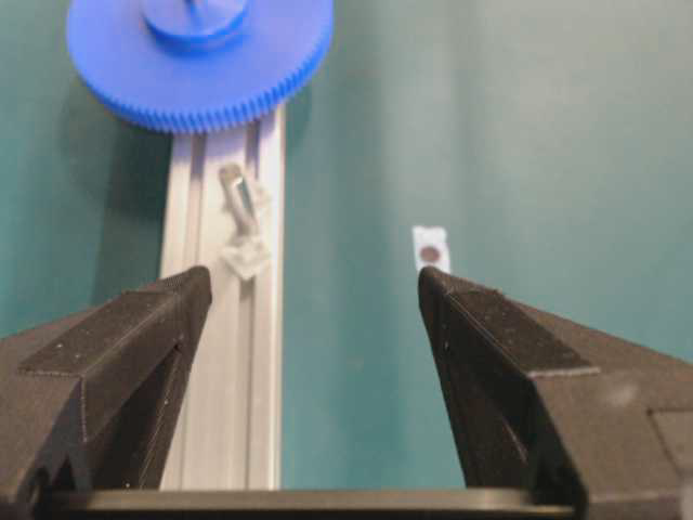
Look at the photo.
Looking at the point at (x=425, y=294) and the point at (x=187, y=177), the camera sits closer to the point at (x=425, y=294).
Between the point at (x=425, y=294) and the point at (x=657, y=88), the distance is 36 cm.
Of the point at (x=67, y=465) and the point at (x=139, y=40), the one in front from the camera's view is the point at (x=67, y=465).
The distance from the camera to the point at (x=657, y=88) comes out to 45 cm.
Along the camera's viewing axis, the point at (x=260, y=29) is 40 cm out.
